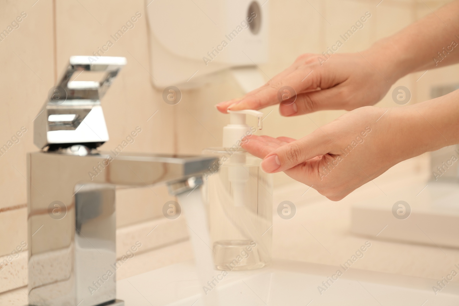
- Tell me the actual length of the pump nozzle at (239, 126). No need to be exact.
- 4 cm end to end.
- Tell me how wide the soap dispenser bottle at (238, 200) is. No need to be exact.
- About 7 cm across.
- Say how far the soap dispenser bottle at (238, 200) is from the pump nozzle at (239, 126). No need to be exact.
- Estimated: 8 cm.
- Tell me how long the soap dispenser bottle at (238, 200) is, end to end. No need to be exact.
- I'd say 17 cm.
